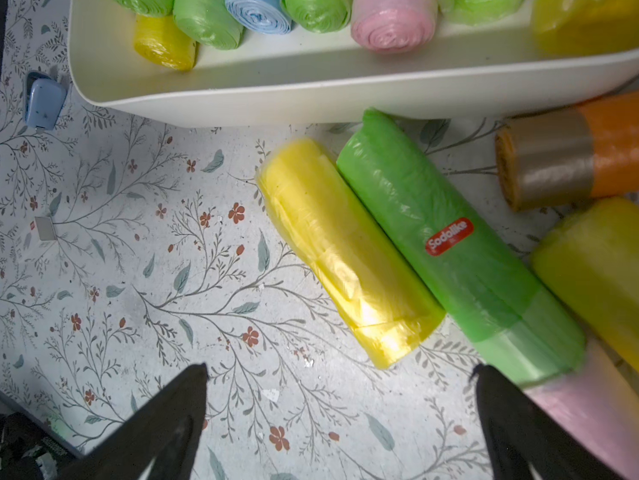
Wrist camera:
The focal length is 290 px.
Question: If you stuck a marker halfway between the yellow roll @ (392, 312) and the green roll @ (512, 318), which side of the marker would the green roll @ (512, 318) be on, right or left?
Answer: right

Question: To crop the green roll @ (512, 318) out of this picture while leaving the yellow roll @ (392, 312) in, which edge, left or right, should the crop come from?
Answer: right

